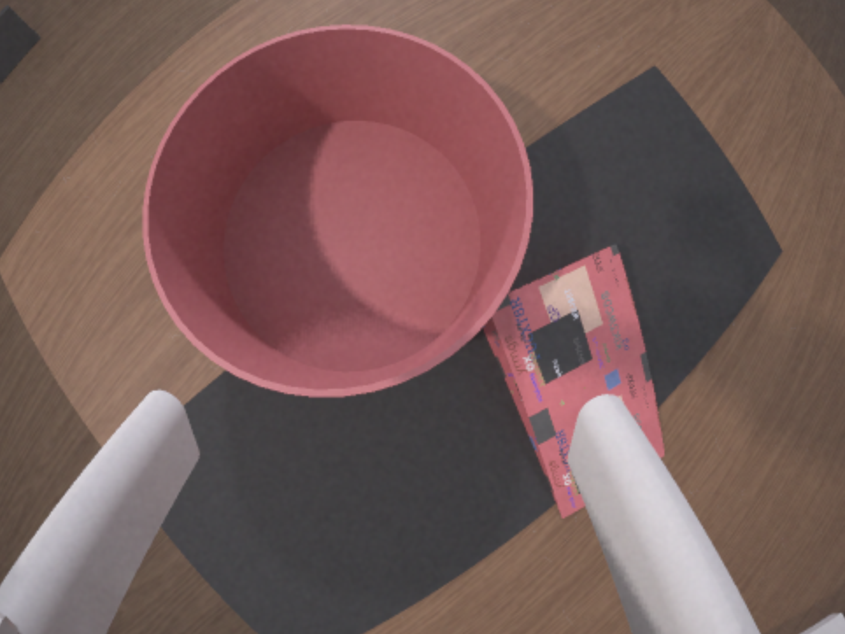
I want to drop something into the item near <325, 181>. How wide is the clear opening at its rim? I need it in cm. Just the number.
18.5

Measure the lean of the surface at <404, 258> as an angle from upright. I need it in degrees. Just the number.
90

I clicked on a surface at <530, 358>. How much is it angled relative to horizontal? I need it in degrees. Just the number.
13

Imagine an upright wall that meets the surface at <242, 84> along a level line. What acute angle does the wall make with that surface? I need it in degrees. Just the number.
0

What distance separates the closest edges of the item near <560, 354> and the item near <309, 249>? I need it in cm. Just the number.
0.5

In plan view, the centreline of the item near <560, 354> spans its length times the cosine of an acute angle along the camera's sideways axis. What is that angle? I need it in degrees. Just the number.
66

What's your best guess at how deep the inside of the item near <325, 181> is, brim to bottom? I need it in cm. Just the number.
10.4

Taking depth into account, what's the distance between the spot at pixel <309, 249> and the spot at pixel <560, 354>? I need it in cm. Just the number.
18.3

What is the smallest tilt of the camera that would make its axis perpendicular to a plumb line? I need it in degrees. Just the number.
85

